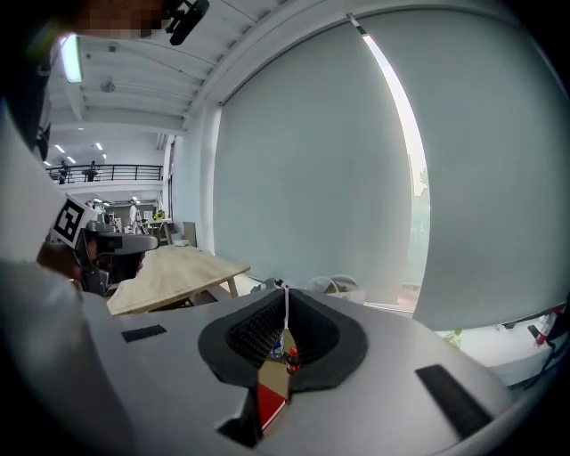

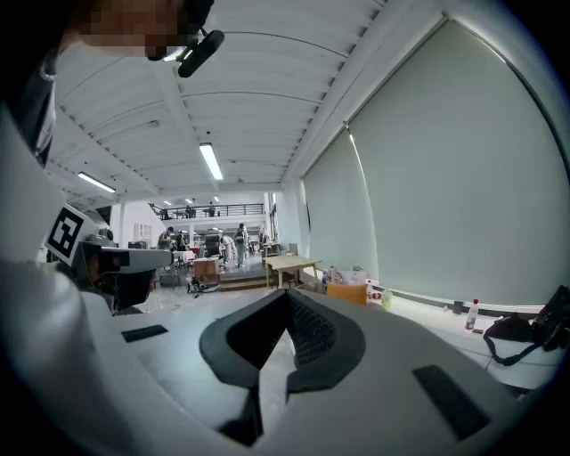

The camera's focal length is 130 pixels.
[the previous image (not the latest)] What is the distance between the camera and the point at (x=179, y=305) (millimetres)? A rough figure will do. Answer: Approximately 816 millimeters
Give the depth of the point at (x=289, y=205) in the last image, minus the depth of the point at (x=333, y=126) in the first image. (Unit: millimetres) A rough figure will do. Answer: 3026 millimeters
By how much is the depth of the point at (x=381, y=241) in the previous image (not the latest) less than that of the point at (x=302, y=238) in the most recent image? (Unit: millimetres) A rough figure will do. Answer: 2419 millimeters
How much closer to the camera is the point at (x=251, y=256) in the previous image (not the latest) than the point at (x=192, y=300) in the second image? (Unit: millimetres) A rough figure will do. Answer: 1064 millimeters
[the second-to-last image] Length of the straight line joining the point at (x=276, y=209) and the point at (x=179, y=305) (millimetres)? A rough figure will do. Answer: Approximately 1099 millimeters
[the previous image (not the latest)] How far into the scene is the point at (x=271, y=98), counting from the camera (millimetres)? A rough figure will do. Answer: Approximately 874 millimeters
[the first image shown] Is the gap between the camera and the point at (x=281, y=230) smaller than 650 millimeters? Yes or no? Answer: No
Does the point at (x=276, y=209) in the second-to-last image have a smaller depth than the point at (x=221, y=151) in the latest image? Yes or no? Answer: Yes
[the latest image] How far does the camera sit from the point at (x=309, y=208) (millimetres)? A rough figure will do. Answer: Approximately 2965 millimeters
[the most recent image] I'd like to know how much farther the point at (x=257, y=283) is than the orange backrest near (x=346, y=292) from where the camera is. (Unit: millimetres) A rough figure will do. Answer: Approximately 2096 millimeters
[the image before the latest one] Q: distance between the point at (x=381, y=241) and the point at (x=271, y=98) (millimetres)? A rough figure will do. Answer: Approximately 1291 millimeters
